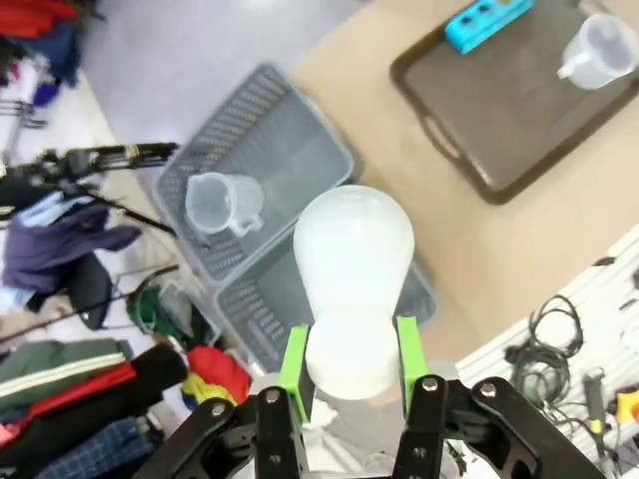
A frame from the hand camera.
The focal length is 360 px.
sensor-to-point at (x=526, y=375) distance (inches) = 26.2
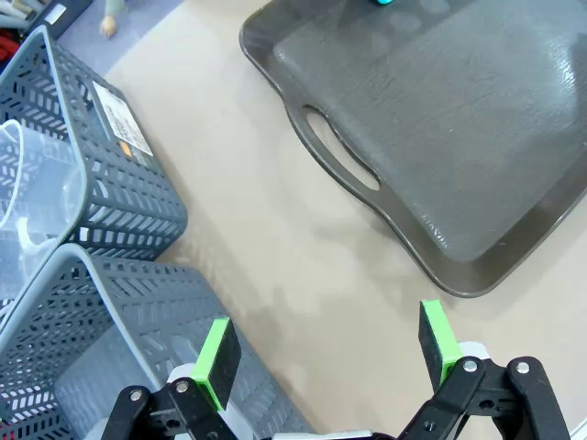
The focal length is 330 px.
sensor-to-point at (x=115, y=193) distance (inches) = 7.1
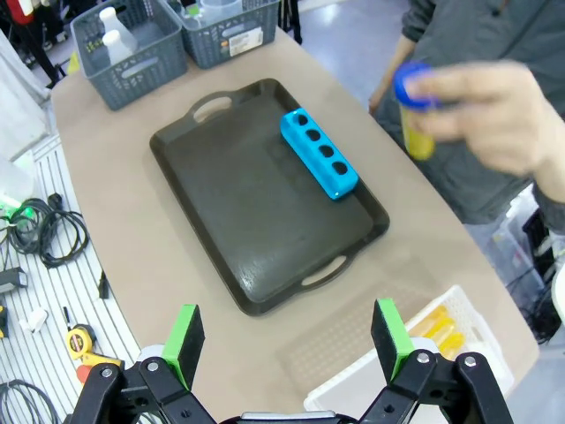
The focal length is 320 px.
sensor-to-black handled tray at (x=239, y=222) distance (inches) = 21.1
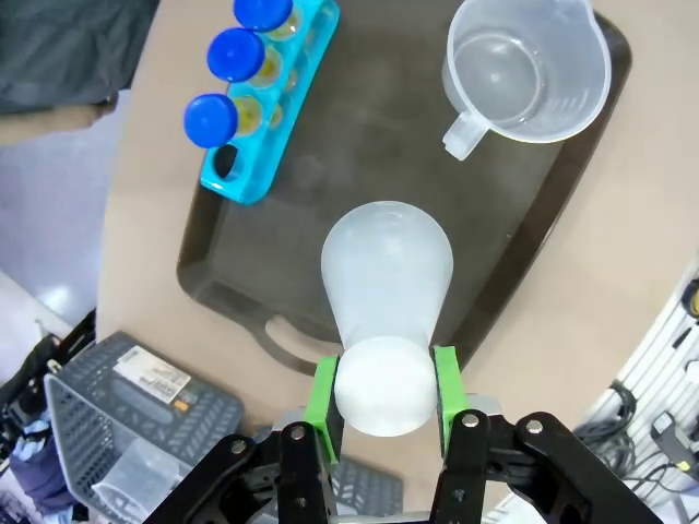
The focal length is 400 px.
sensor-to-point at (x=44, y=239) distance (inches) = 61.9
